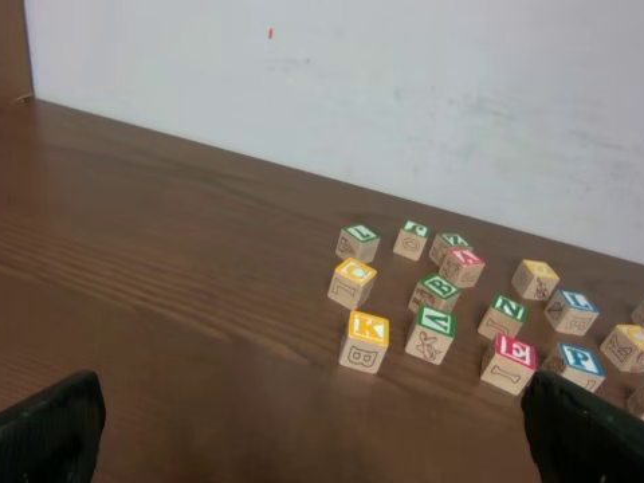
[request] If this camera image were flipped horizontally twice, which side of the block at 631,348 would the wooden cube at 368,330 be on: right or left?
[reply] left
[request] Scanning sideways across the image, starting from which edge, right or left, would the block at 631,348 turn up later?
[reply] left
